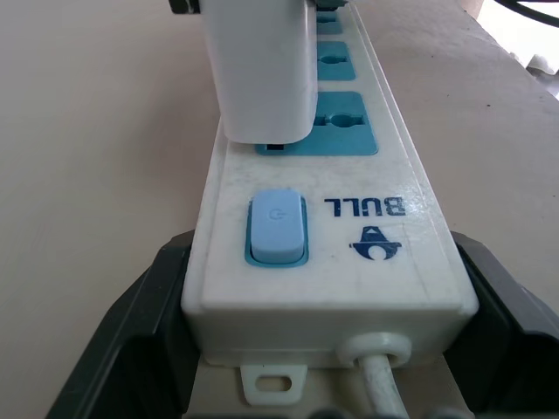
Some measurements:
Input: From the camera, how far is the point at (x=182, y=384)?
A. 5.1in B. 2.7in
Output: B
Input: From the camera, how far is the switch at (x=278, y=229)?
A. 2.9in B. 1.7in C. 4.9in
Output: A
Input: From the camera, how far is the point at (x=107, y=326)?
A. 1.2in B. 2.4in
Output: B
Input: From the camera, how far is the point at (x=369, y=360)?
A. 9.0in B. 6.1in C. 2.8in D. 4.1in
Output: C
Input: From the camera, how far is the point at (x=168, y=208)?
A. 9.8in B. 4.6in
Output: B
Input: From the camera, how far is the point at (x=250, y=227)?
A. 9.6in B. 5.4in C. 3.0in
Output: C
